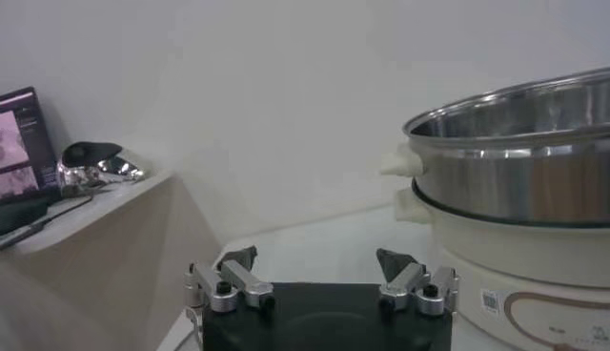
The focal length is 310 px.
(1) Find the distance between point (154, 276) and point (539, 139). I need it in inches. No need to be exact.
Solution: The distance is about 35 inches.
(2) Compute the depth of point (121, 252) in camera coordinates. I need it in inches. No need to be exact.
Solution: Roughly 32 inches.
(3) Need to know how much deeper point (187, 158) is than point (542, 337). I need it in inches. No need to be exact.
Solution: Looks like 18 inches.
